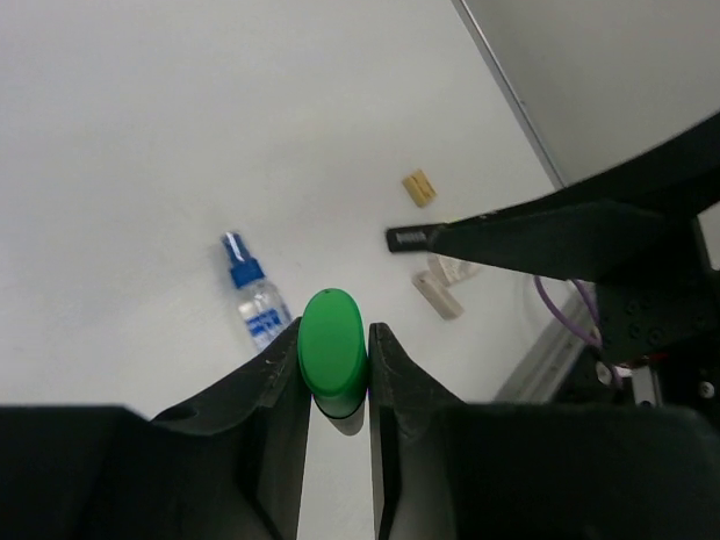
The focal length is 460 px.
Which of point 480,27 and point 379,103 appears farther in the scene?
point 480,27

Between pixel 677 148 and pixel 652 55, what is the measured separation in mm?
560

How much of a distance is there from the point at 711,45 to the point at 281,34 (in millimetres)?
501

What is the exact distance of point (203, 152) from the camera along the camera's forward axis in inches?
13.69

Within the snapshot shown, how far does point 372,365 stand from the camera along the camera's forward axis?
0.392 feet

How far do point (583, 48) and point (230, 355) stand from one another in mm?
615

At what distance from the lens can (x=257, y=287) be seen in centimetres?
32.1

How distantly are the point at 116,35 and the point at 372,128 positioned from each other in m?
0.228

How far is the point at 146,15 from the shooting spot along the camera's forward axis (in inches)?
13.68

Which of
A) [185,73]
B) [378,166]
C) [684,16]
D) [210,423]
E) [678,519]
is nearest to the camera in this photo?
[678,519]

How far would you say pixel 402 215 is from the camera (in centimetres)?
44.7

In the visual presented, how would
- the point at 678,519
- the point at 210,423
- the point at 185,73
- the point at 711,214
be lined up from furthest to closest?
the point at 711,214 → the point at 185,73 → the point at 210,423 → the point at 678,519

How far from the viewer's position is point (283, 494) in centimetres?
10.1

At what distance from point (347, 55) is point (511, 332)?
33.9 cm

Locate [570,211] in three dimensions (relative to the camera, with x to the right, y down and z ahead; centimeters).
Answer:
(7.1, -2.0, 15.3)

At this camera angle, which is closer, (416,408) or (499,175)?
(416,408)

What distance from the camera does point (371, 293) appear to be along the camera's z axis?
15.90 inches

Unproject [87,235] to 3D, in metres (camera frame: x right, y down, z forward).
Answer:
(-0.175, -0.022, 0.289)

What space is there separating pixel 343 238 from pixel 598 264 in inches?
9.84

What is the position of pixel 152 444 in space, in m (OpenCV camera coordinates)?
(-0.020, 0.017, 0.043)

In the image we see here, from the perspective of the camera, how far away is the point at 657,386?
168mm

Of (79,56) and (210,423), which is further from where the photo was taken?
(79,56)

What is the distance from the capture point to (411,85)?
1.647ft
